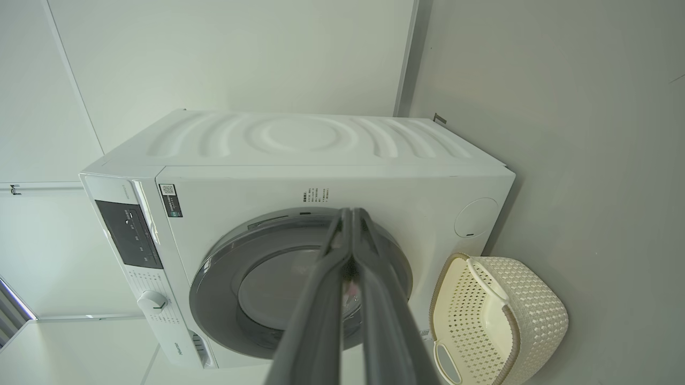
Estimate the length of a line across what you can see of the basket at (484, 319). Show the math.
True size ≈ 29.4 cm
Edges: (430, 319), (568, 319)
Size in pixels = 568 − 430 = 138 px
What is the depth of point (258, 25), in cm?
87.5
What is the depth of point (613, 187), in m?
0.39
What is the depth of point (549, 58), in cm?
49.2
